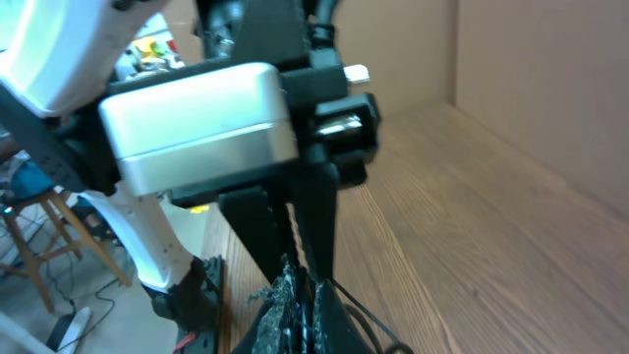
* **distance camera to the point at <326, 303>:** 7.3 cm
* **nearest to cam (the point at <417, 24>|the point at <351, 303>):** the point at <351, 303>
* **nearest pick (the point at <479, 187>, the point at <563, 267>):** the point at <563, 267>
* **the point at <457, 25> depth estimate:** 87.9 cm
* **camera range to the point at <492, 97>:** 81.5 cm
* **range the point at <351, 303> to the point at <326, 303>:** 51.4 cm
